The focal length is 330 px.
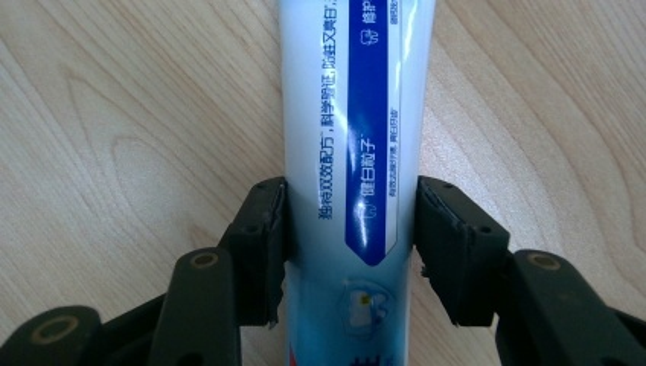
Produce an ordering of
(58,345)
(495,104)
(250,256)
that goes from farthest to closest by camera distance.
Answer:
(495,104) > (250,256) > (58,345)

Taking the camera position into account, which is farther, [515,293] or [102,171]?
[102,171]

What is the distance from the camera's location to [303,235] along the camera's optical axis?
86mm

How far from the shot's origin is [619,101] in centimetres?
11.5

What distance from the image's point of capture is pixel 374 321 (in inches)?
3.34

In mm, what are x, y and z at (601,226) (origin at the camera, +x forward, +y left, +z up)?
(118, -100, -16)

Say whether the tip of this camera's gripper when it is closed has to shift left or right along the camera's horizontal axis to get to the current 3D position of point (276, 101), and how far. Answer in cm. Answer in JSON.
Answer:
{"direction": "left", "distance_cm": 2.5}

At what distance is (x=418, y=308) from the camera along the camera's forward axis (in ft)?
0.40

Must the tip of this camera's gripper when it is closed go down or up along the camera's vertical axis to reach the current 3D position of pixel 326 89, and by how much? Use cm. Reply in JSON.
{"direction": "up", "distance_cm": 2.9}

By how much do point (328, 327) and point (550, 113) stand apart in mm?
105

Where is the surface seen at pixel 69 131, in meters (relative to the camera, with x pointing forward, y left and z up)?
(0.121, 0.093, 0.019)

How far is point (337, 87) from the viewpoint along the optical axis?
80mm

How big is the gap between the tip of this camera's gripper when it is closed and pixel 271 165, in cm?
3.1

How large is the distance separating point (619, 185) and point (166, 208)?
0.16 meters

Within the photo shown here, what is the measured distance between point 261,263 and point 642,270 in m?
0.14

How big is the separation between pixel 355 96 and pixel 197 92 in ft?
0.22

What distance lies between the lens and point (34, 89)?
0.12 m

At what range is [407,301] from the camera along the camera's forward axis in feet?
0.30

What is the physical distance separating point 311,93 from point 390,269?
0.05 meters

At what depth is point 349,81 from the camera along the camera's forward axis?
0.08 meters

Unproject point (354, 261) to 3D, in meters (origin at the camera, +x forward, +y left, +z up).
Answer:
(0.083, -0.008, -0.020)

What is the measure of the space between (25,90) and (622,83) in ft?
0.70

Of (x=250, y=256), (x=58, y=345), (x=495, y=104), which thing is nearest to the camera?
(x=58, y=345)

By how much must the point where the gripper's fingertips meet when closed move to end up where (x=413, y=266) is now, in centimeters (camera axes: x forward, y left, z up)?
(0.6, -2.4, -2.3)

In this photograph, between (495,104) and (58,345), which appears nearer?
(58,345)

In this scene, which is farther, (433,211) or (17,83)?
(17,83)

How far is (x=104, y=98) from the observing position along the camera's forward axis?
120 mm
